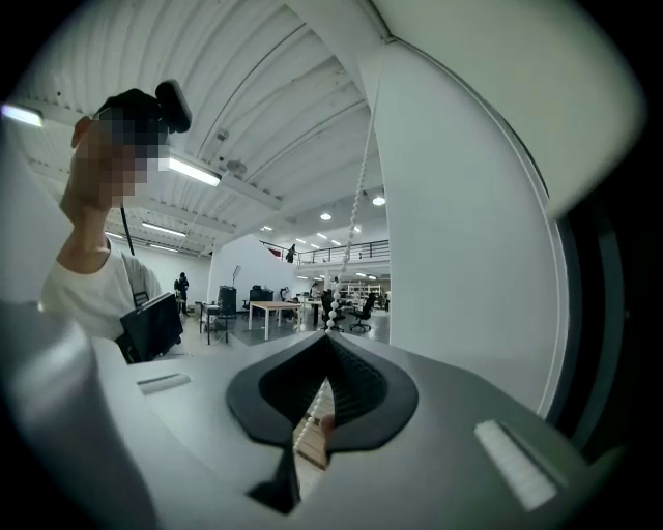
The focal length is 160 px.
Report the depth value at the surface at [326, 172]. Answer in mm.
1729 millimetres.
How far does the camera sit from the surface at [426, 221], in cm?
17.6 centimetres.
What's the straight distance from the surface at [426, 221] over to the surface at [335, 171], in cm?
183.4 centimetres.
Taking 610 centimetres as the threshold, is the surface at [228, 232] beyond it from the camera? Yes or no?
No.
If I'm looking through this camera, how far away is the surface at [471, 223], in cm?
14.0 centimetres.
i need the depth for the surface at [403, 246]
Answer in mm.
193 millimetres.
